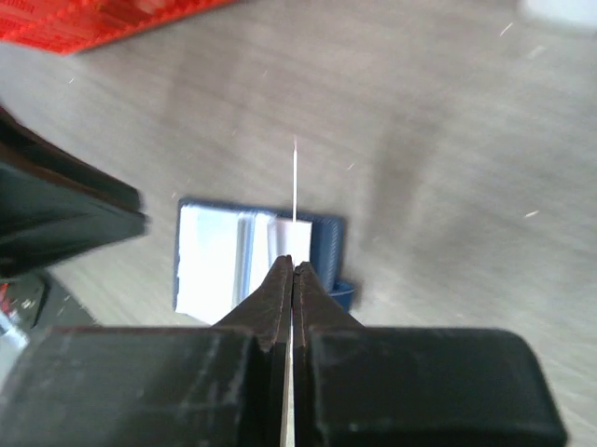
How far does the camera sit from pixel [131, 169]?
Maybe 359 millimeters.
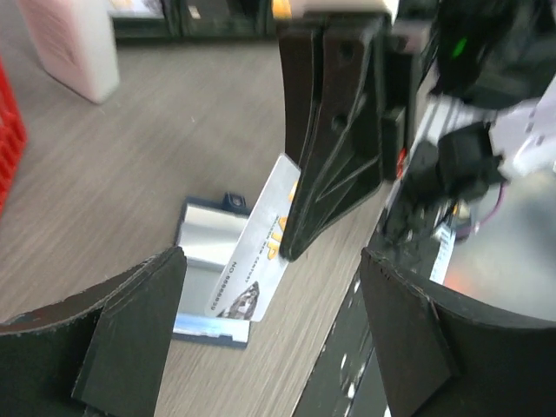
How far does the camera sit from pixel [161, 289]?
Maybe 114 millimeters.
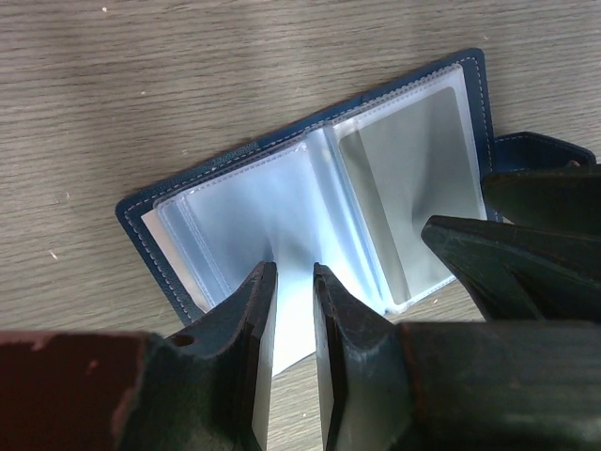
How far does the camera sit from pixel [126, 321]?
Maybe 149 millimeters.
